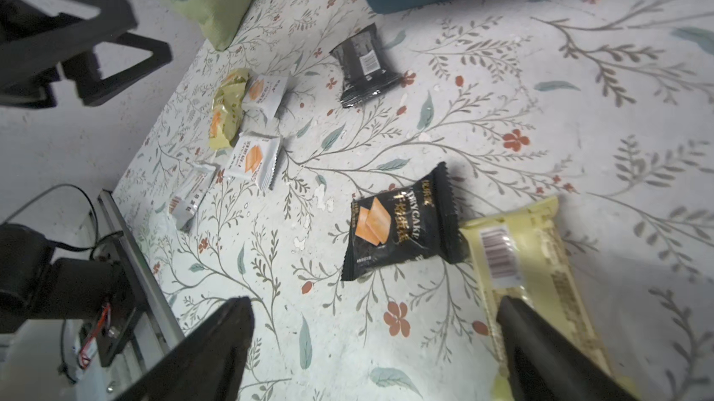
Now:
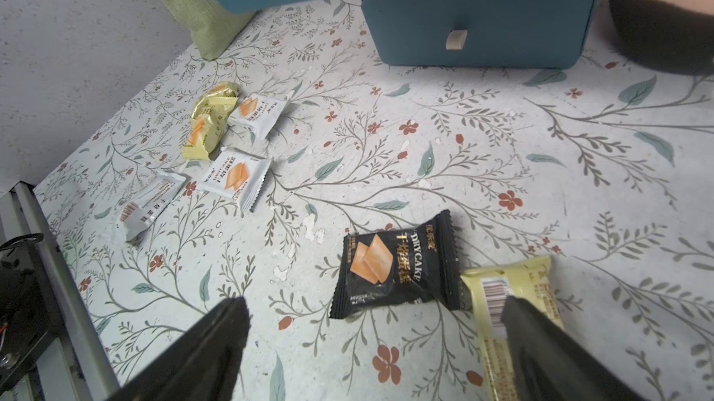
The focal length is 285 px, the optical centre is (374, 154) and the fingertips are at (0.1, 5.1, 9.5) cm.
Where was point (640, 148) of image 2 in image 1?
[678, 49]
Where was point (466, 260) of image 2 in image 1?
[468, 211]
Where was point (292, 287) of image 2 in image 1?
[310, 255]
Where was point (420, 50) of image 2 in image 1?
out of view
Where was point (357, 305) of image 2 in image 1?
[364, 267]
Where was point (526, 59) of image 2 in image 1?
out of view
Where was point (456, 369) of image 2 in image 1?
[462, 320]
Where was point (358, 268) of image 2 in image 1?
[361, 232]
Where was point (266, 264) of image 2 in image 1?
[287, 236]
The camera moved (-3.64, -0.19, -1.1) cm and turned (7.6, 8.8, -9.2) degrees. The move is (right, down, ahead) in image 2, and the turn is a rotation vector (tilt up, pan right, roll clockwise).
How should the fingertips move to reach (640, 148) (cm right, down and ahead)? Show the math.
Match in image 1: (678, 49)
Lens distortion: small
With the camera's turn undone = (678, 49) rotated by (-7.6, -8.8, 9.2) degrees = (599, 139)
Disparity in x = 599 - 640 = -41 px
Pixels from centre = 599 - 374 = 225 px
Depth = (focal length · move right - pixels from centre · move ahead) / disparity = (285 · (-3.64) - 225 · (-1.1)) / (-41) = (-1037.4 - (-247.5)) / (-41) = -789.9 / (-41) = 19.3 cm
Right of the camera = (x - centre x) · depth / focal length = (640 - 374) · 19.3 / 285 = 18.0 cm
Down from the camera = (y - centre y) · depth / focal length = (148 - 154) · 19.3 / 285 = -0.4 cm
Offset = (right, down, depth) - fingertips = (18.0, -0.4, 19.3) - (0.1, 5.1, 9.5) = (17.9, -5.5, 9.8) cm
Between the fingers? no
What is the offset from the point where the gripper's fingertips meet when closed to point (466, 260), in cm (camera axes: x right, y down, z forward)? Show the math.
Match in image 1: (468, 211)
Lens distortion: small
With the camera's turn undone = (468, 211) rotated by (-7.6, -8.8, 9.2) degrees = (411, 260)
Disparity in x = 411 - 466 = -55 px
Pixels from centre = 411 - 374 = 37 px
Depth = (focal length · move right - pixels from centre · move ahead) / disparity = (285 · (-3.64) - 37 · (-1.1)) / (-55) = (-1037.4 - (-40.7)) / (-55) = -996.7 / (-55) = 18.1 cm
Right of the camera ≈ 5.9 cm
Down from the camera ≈ 6.3 cm
Offset = (right, down, depth) - fingertips = (5.9, 6.3, 18.1) - (0.1, 5.1, 9.5) = (5.8, 1.2, 8.6) cm
Between the fingers? no
